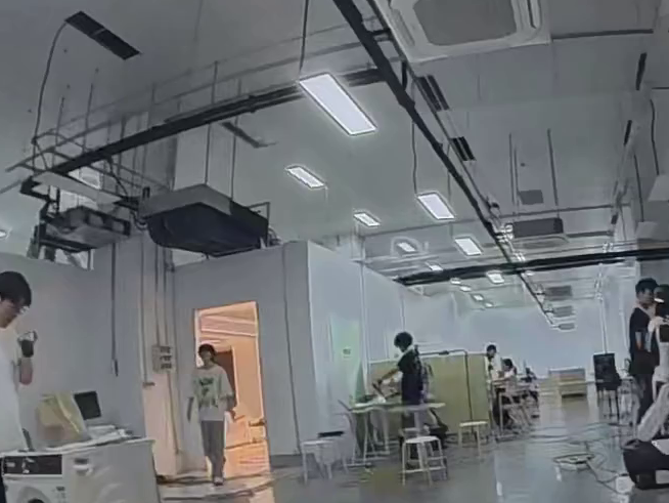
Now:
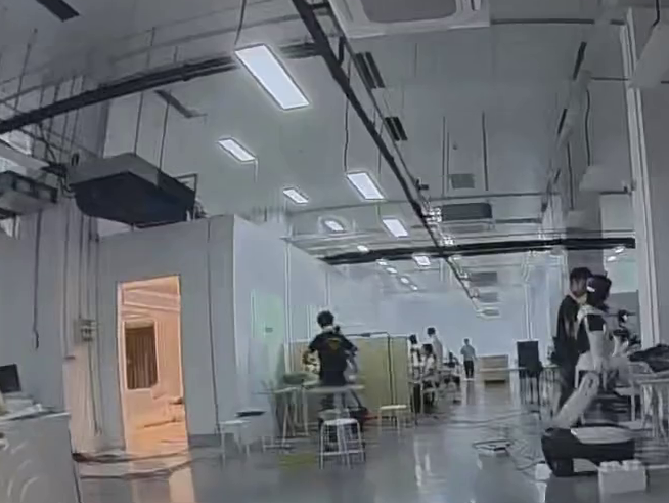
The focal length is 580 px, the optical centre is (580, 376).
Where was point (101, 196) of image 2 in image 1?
[174, 227]
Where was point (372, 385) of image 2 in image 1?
[452, 403]
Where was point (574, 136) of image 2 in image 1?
[640, 147]
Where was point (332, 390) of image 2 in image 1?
[412, 409]
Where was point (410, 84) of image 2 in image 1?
[475, 104]
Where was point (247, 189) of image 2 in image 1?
[318, 214]
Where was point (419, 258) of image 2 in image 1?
[493, 275]
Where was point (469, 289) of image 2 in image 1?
[543, 304]
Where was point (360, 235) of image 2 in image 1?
[433, 254]
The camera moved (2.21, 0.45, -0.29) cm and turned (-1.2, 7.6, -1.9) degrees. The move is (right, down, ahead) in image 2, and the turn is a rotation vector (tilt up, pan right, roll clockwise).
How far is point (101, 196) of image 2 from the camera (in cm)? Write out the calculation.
Same point in image 1: (174, 227)
Lens distortion: too large to triangulate
Estimated depth ≈ 502.6 cm
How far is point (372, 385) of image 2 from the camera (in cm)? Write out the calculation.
Same point in image 1: (452, 403)
Lens distortion: too large to triangulate
Estimated depth ≈ 688.8 cm
